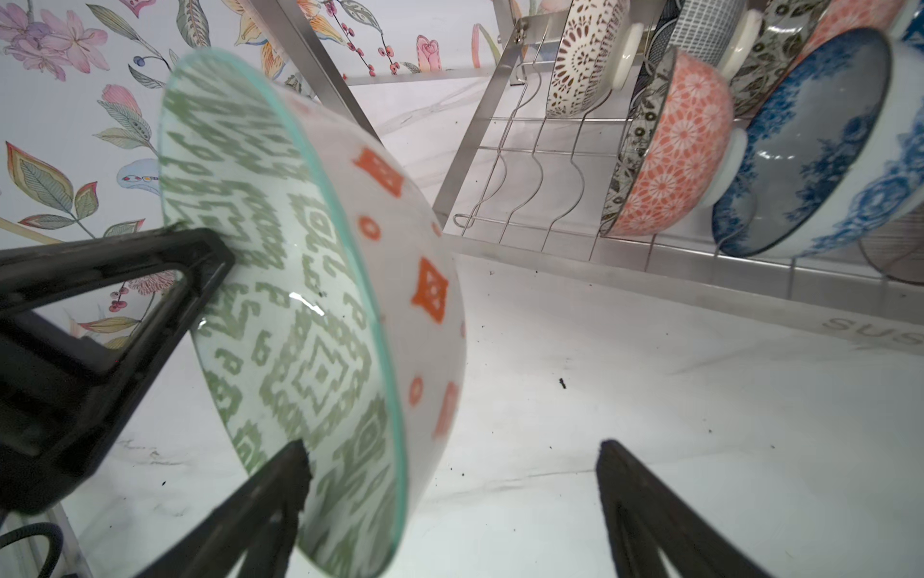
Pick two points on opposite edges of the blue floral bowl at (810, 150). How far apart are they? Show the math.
Actual size ≈ 11.6 cm
Edge pixels: (818, 48), (818, 253)
Size in pixels = 253 - 48 = 205 px
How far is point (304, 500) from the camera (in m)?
0.094
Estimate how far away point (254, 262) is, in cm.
12.1
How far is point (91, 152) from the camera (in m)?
0.451
